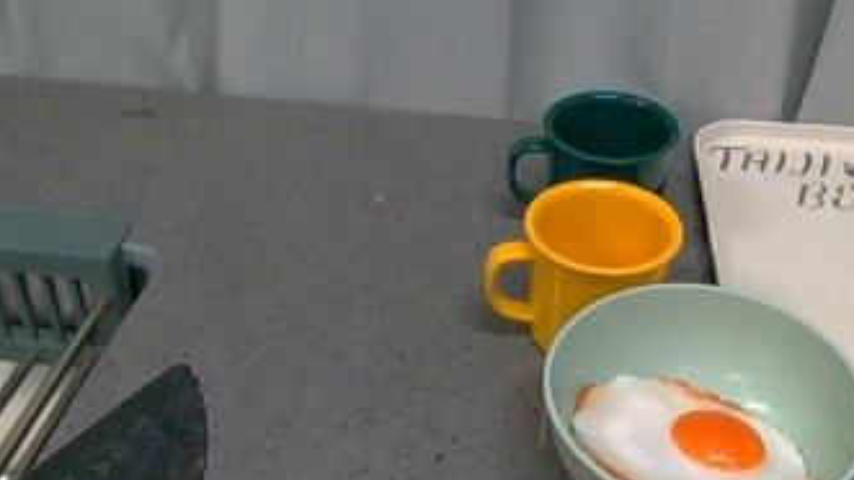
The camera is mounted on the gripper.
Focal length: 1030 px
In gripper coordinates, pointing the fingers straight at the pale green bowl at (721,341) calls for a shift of 7.7 cm right and 21.9 cm down.
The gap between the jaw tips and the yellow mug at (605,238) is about 42.2 cm.
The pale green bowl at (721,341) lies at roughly 47.2 cm from the camera.
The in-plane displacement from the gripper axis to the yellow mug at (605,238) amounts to 2.7 cm right and 20.4 cm down.
